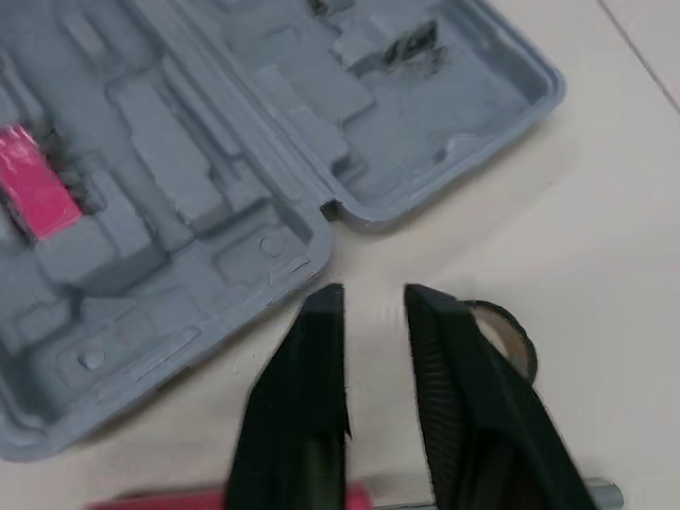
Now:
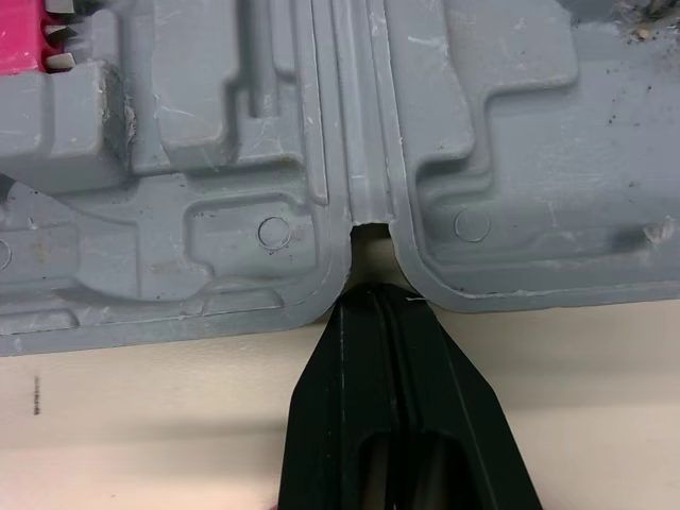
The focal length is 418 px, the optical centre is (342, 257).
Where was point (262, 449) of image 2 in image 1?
[85, 477]
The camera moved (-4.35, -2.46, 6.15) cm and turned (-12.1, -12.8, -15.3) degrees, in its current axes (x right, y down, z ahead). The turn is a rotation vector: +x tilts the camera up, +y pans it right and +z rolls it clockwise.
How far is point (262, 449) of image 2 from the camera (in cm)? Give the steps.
In image 1: (85, 477)
Lens distortion: small
With the camera's turn undone = (85, 477) rotated by (12.1, 12.8, 15.3) degrees = (182, 308)
Parallax in y = 308 − 449 = -141 px
Pixels from centre = 308 − 257 = 51 px
Depth = (focal length × move down − pixels from centre × move ahead) / parallax = (418 × (-2.46) − 51 × 6.15) / (-141) = (-1028.28 − 313.65) / (-141) = -1341.93 / (-141) = 9.5 cm
